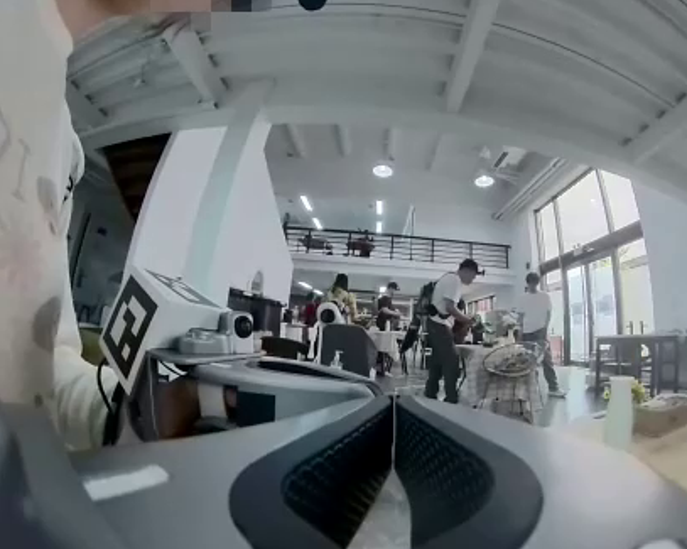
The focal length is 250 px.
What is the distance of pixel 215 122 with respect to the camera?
195.6 cm

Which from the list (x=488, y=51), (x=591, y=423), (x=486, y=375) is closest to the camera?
(x=591, y=423)

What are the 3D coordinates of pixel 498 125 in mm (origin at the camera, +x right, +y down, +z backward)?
(1146, -1169, -1555)

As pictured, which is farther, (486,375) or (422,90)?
(486,375)

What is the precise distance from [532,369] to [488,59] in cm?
251.0

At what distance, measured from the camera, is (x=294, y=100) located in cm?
177.6

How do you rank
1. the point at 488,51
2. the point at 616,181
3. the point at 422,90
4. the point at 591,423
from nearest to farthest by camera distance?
the point at 591,423 < the point at 488,51 < the point at 422,90 < the point at 616,181

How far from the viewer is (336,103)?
68.05 inches

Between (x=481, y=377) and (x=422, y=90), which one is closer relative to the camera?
(x=422, y=90)

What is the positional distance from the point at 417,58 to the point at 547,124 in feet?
3.990

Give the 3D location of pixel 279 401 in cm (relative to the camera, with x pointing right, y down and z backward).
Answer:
(-3.5, 6.6, -12.8)

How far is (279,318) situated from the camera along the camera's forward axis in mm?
3187

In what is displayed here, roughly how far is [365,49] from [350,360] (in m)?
2.186

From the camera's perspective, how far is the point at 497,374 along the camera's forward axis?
1.910 metres

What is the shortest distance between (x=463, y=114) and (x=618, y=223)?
4589 millimetres

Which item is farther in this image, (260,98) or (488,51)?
(260,98)

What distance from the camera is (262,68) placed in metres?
1.694

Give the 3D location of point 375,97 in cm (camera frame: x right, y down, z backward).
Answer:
(19.2, -134.2, -169.8)

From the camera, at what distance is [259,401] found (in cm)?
13.1

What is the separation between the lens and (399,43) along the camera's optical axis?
4.352ft

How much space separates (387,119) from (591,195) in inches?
217.97

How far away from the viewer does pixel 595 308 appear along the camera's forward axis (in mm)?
3639

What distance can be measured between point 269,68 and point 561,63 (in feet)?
7.077
